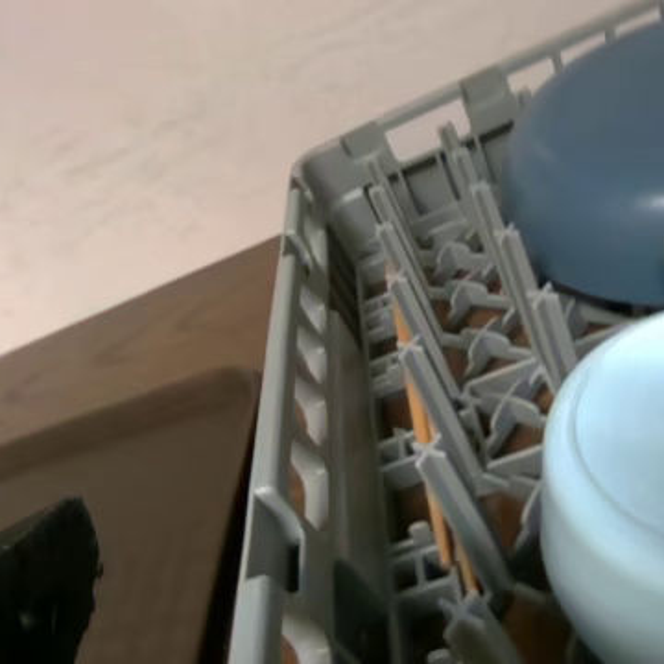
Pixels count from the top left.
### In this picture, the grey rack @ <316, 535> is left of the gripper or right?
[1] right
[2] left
2

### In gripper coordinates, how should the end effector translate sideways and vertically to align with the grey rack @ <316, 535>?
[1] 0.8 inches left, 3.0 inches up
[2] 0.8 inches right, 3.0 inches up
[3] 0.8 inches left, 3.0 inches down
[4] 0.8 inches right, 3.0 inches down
3

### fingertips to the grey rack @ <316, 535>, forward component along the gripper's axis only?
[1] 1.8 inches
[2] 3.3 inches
2

